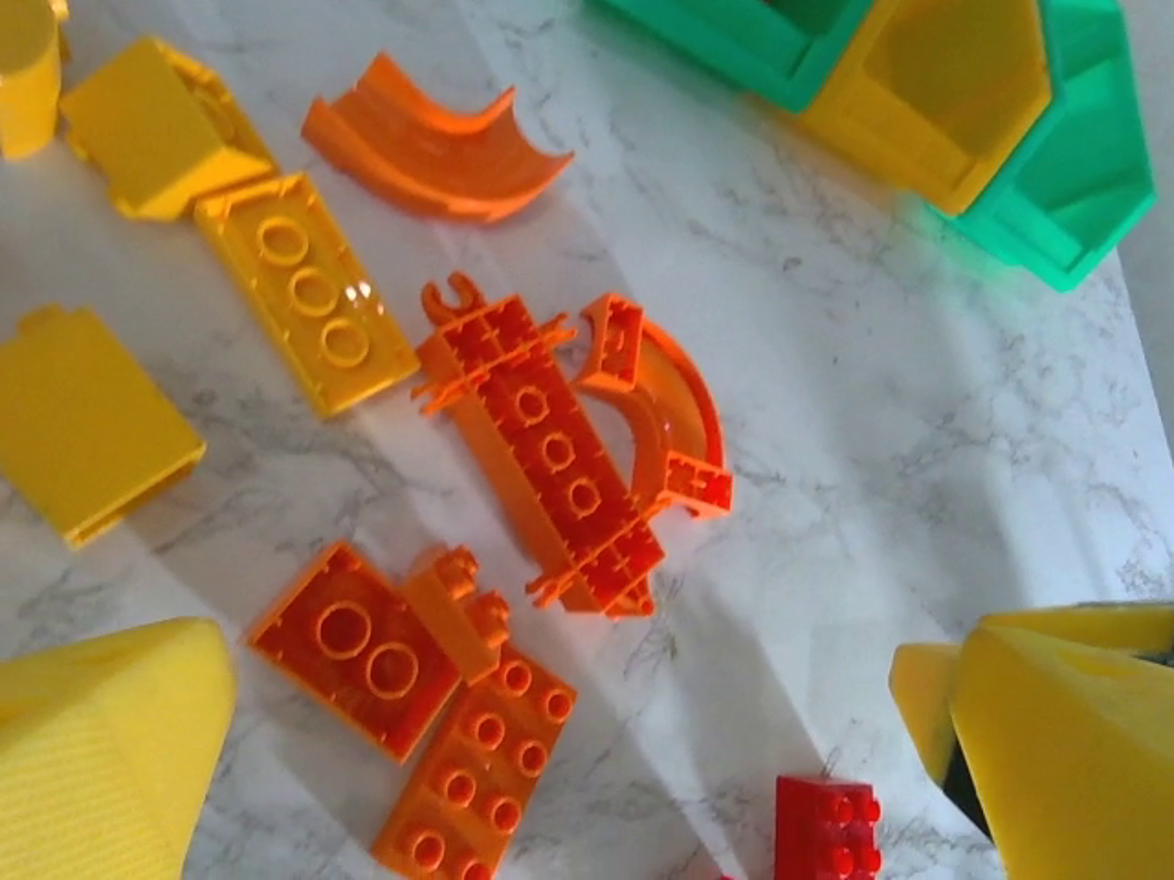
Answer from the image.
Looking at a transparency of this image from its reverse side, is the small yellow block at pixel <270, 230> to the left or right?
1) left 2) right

2)

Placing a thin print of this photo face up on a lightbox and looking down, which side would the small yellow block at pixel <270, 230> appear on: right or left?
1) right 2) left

2)

